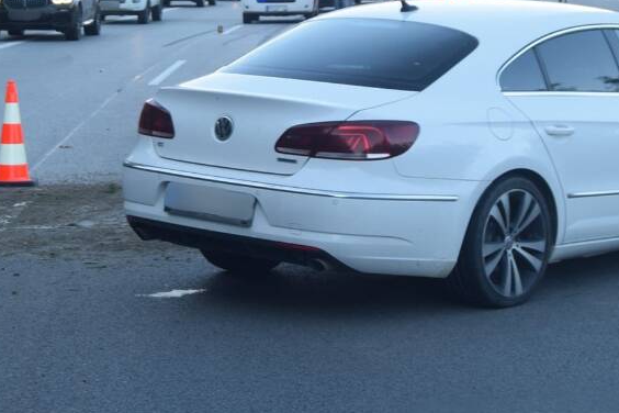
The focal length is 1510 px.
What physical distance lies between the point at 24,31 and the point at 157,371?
26387mm

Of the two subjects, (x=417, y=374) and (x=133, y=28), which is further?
(x=133, y=28)

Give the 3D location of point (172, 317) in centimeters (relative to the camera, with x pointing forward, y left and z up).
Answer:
(737, 67, -54)

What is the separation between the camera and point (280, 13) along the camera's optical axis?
124 ft

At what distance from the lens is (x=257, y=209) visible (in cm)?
708

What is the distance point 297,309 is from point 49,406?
205 centimetres

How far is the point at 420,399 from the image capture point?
19.7ft

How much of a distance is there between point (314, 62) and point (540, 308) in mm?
1700

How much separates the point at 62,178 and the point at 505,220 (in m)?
5.50

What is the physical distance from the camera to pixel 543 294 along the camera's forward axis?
798 cm

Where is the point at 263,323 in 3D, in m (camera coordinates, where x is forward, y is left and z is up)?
(7.30, 0.22, -0.56)

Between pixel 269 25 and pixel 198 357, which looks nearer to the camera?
pixel 198 357

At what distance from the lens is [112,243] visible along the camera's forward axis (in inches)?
368

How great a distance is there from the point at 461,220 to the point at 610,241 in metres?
1.34

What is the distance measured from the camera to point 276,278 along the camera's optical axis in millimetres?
8401

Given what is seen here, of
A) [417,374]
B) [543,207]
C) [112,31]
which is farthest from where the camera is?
[112,31]

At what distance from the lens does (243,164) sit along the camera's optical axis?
718 cm

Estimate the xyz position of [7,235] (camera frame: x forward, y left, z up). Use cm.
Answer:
(956, 192, -19)

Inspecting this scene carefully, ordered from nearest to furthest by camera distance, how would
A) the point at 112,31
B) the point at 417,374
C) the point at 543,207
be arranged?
the point at 417,374
the point at 543,207
the point at 112,31

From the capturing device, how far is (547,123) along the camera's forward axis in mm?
7627

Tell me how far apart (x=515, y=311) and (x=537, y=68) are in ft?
4.17

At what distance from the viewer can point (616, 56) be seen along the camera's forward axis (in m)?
8.33

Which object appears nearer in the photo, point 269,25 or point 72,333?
point 72,333
